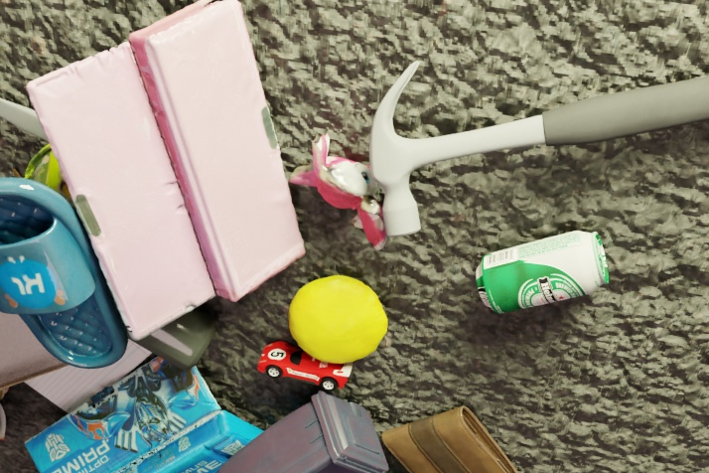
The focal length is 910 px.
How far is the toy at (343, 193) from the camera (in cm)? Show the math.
Edges: (297, 169), (386, 238)
Real span ≈ 9.3 cm
Apparent span = √((386 - 297)² + (238 - 169)²) = 113 px
Depth = focal length × real span / apparent span = 910 × 9.3 / 113 = 74.9 cm
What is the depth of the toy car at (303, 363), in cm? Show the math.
Edges: (260, 352), (347, 382)
Real span ≈ 8.9 cm
Apparent span = √((347 - 260)² + (382 - 352)²) = 92 px
Depth = focal length × real span / apparent span = 910 × 8.9 / 92 = 88.0 cm
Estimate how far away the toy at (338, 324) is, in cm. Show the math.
Edges: (288, 319), (388, 319)
Real span ≈ 9.3 cm
Apparent span = 388 - 288 = 100 px
Depth = focal length × real span / apparent span = 910 × 9.3 / 100 = 84.6 cm
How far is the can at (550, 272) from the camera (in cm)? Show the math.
Edges: (477, 288), (605, 256)
Real span ≈ 11.1 cm
Apparent span = √((605 - 477)² + (288 - 256)²) = 132 px
Depth = focal length × real span / apparent span = 910 × 11.1 / 132 = 76.5 cm
